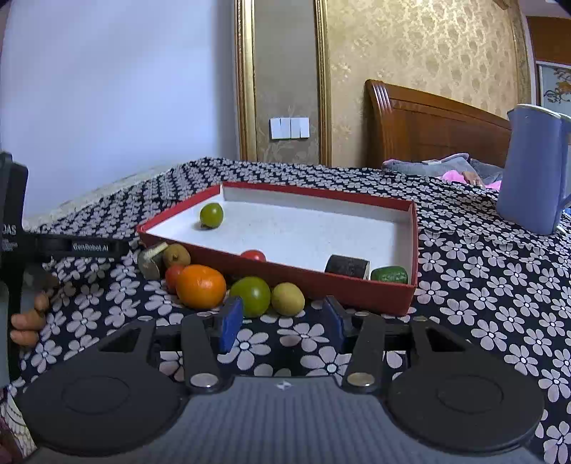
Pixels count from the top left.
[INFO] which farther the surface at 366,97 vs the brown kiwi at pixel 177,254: surface at 366,97
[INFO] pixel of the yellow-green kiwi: 287,299
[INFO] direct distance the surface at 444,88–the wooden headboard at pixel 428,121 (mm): 380
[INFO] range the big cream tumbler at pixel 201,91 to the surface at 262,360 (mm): Not in this picture
